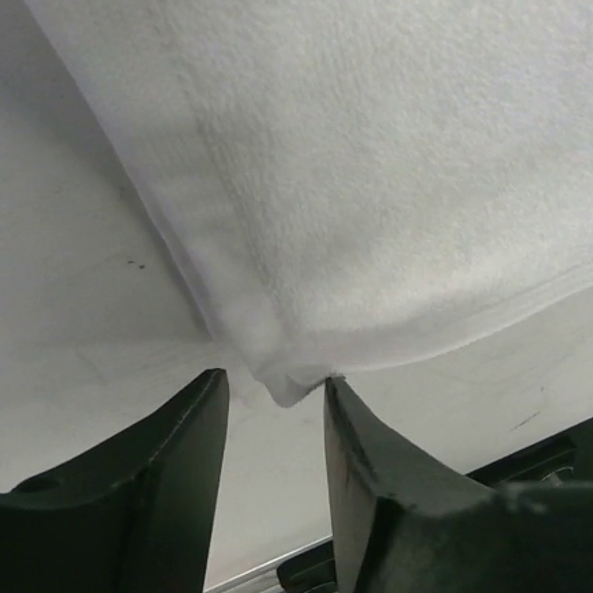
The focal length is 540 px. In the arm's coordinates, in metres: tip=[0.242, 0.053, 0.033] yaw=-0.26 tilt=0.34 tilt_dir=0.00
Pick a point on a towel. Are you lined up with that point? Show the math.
Towel: at (378, 176)
Going straight down, the gripper lands at: (266, 368)
Gap right in the image ~ 0.030 m
Gap up in the image ~ 0.054 m
Image right, in the arm's axes = (cos(yaw), sin(yaw)) = (cos(-0.26), sin(-0.26)) = (0.966, -0.257)
Image up, in the arm's axes = (-sin(yaw), cos(yaw)) = (0.257, 0.966)
Move = gap right * image right + gap up * image up = 0.030 * (0.966, -0.257) + 0.054 * (0.257, 0.966) = (0.043, 0.044) m
Target = tip + move = (0.242, 0.053) + (0.043, 0.044) = (0.285, 0.097) m
Length of the move = sqrt(0.043**2 + 0.044**2) = 0.062 m
Lined up (within 0.02 m)? 0.062 >= 0.02, so no
